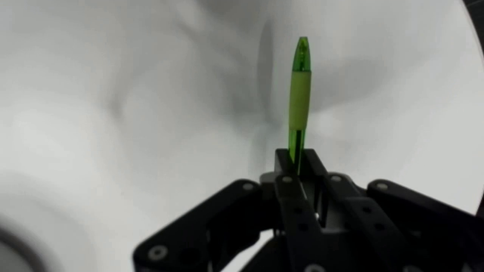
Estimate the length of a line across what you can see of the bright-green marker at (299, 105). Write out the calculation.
Real size: about 1.1 cm
Opposite edges: (288, 104), (309, 106)
Apparent size = sqrt((309 - 288)^2 + (106 - 104)^2) = 21 px
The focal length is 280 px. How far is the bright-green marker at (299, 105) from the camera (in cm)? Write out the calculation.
Depth = focal length * real size / apparent size = 280 * 1.1 / 21 = 14.7 cm
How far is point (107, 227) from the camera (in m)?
0.29
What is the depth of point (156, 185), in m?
0.26
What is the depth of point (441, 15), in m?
0.19
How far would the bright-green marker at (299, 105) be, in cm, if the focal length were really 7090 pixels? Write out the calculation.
Depth = focal length * real size / apparent size = 7090 * 1.1 / 21 = 371.4 cm
